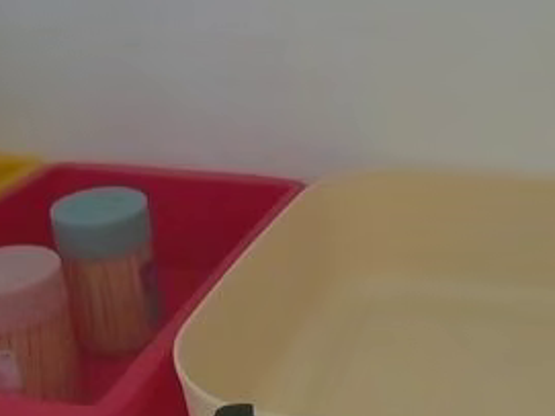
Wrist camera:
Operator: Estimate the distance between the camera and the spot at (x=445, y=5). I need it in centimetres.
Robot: 46.3
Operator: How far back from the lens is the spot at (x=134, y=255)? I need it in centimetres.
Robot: 43.1
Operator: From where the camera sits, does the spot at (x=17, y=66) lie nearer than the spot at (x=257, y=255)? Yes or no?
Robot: no
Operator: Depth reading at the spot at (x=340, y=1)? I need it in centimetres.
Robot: 48.5
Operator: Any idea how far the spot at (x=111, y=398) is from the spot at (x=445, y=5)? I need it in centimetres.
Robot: 28.9
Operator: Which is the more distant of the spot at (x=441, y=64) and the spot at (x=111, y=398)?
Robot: spot at (x=441, y=64)
